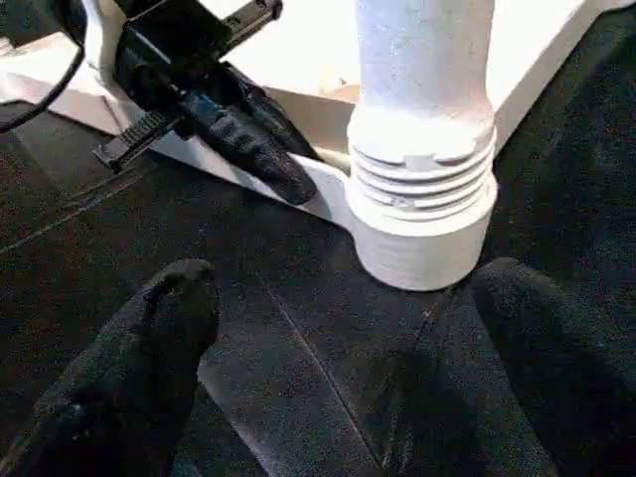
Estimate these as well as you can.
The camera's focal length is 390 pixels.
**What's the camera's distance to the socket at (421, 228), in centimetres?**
16.7 centimetres.

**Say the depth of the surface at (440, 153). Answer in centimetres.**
14.6 centimetres.

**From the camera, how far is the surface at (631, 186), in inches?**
8.8 inches.

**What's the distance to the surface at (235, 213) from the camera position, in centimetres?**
26.4 centimetres.

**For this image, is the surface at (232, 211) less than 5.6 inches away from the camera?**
No.

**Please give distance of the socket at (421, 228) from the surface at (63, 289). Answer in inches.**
8.6 inches.

